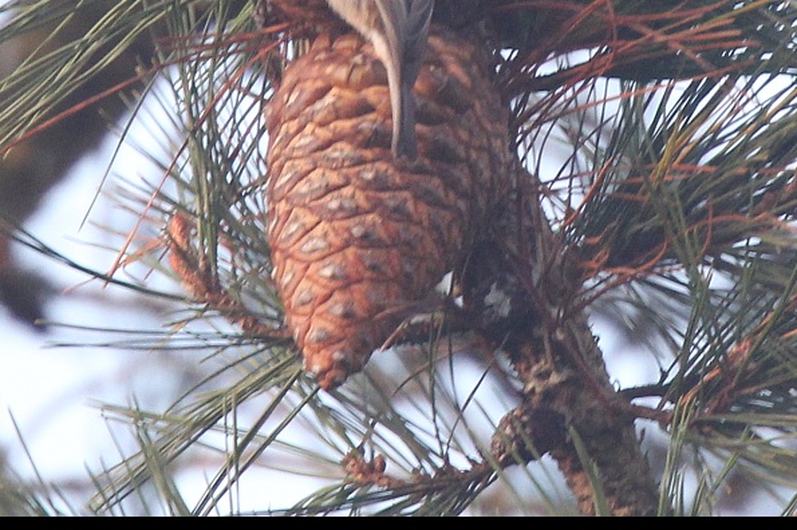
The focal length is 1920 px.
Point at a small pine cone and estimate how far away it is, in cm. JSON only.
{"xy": [375, 196], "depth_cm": 66.5}
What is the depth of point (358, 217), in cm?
66.2
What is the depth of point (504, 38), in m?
0.746
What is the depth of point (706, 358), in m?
0.685
